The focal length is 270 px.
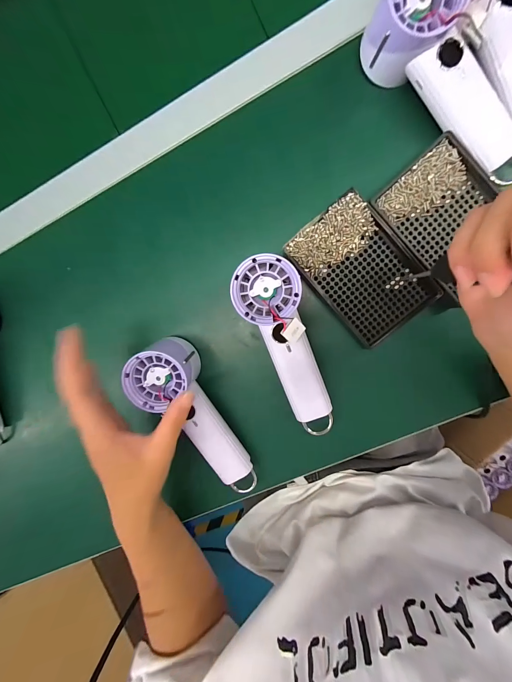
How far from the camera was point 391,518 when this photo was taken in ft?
1.049

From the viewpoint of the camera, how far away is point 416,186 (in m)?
0.260

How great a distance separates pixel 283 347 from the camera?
272 millimetres

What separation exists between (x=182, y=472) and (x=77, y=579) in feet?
1.232

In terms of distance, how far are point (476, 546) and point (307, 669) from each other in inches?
7.19

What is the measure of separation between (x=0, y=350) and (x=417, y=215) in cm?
50.7

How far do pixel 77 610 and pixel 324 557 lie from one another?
522 mm

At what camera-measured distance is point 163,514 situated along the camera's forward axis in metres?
0.277

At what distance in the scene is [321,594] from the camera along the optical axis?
28.8 cm

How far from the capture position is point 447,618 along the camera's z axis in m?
0.215

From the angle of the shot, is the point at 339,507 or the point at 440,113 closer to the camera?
the point at 440,113

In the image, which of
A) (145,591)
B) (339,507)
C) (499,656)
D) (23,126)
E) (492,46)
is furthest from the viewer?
(23,126)

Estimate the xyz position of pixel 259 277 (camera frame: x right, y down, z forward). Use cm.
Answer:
(0.3, -5.9, 25.4)

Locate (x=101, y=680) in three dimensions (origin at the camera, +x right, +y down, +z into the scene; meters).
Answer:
(-0.281, 0.620, 0.498)

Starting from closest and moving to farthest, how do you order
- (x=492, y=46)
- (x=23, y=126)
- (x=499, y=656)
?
(x=499, y=656) → (x=492, y=46) → (x=23, y=126)

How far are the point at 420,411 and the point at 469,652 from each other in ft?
0.633

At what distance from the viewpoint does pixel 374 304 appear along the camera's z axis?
0.930 feet

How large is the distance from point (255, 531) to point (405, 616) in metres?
0.272

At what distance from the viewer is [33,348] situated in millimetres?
359

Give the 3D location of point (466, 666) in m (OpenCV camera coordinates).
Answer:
(0.136, 0.211, 0.177)

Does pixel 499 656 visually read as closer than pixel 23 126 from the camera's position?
Yes

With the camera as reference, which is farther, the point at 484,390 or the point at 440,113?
the point at 484,390

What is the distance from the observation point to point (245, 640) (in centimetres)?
25.5
